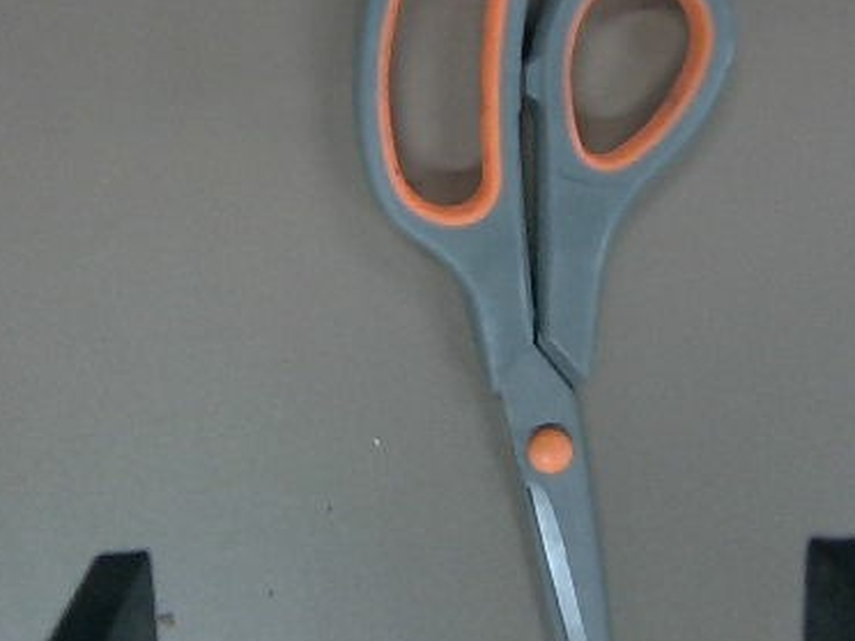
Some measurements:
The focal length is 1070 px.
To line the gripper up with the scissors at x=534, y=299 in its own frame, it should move 18 mm right and 25 mm up.
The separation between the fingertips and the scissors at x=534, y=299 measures 79 mm.
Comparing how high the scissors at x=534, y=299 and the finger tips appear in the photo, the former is higher.
